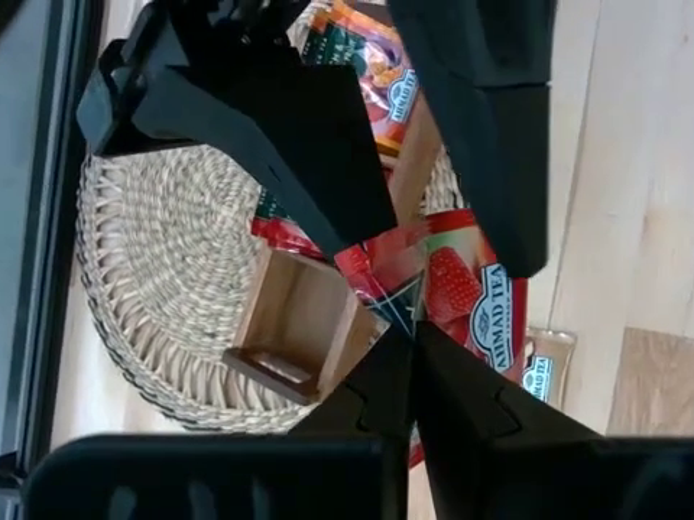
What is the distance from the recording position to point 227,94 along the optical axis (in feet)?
0.361

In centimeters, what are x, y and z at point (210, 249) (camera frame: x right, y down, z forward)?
(-11.3, -0.9, 39.7)

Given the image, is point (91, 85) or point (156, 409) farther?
point (156, 409)

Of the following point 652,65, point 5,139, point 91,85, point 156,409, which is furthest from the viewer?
point 5,139

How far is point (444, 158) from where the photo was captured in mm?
315

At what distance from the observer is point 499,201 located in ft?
0.265

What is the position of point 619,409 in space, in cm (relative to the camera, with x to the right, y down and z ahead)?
(16.5, 9.0, 27.2)

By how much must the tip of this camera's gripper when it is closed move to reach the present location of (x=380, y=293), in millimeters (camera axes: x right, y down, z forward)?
(-8, -12, -1)

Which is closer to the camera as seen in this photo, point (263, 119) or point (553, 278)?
point (263, 119)

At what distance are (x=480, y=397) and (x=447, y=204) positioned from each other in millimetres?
257

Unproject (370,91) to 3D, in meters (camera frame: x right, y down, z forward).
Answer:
(0.015, -0.101, 0.280)

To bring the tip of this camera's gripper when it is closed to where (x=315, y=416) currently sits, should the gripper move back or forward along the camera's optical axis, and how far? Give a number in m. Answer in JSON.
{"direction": "back", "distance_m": 0.044}

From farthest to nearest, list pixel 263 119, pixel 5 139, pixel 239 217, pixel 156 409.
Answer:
1. pixel 5 139
2. pixel 156 409
3. pixel 239 217
4. pixel 263 119

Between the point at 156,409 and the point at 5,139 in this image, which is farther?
the point at 5,139

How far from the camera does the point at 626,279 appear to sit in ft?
0.894

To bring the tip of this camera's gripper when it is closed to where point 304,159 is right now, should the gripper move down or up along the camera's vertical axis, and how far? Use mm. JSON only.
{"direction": "up", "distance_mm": 44}

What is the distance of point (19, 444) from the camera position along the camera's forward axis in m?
0.479

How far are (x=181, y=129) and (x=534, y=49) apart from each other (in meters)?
0.084

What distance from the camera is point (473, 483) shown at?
0.203ft

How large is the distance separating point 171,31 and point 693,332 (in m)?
0.297

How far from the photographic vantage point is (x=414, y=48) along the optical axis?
77mm

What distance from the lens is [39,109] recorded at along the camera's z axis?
1833 mm

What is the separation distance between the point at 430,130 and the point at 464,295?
200 mm

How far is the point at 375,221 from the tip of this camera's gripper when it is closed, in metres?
0.033

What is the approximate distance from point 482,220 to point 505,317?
0.137ft

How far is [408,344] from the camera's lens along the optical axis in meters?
0.092

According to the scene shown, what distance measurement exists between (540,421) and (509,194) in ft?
0.125
